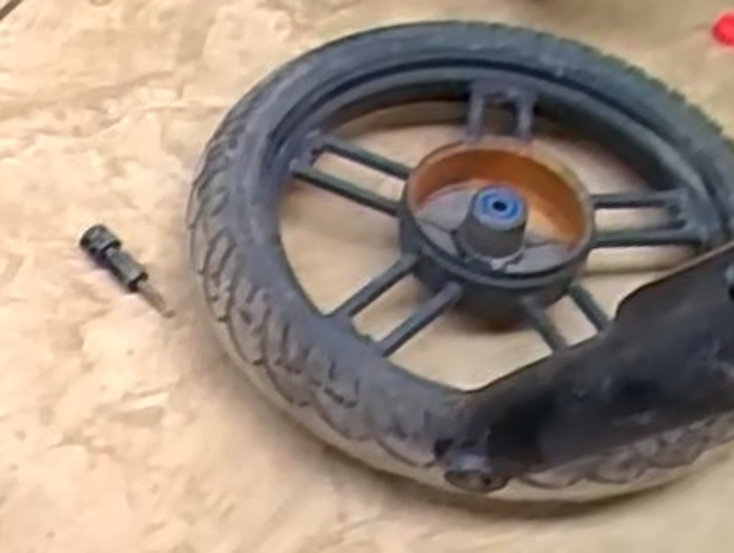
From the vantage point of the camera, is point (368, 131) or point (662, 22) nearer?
point (368, 131)

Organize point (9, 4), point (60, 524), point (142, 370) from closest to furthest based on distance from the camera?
point (60, 524), point (142, 370), point (9, 4)

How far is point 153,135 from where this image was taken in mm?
888

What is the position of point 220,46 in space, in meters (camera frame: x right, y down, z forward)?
(-0.116, -0.182, 0.949)

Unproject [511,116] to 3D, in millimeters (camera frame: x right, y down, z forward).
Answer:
(105, -116, 888)

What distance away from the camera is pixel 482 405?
15.53 inches

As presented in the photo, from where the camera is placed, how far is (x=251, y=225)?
0.735 meters

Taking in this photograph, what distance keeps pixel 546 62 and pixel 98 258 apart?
1.145 ft

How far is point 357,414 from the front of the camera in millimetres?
664

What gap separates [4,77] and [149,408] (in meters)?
0.333

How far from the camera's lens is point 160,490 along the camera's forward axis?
2.268ft

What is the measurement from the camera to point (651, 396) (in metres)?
0.343

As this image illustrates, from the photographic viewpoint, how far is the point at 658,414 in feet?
1.146

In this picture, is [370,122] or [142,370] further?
[370,122]

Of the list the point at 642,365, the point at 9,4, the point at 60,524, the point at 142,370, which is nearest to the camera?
the point at 642,365

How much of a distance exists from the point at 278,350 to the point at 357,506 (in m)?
0.102

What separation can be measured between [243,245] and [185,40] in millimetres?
291

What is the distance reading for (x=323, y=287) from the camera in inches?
33.07

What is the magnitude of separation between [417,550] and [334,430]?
8.3 cm

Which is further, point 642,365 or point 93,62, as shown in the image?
point 93,62

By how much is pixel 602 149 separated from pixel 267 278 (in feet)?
0.982

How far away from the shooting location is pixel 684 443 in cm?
67.3

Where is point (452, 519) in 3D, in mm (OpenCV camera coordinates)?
(49, 139, 702)
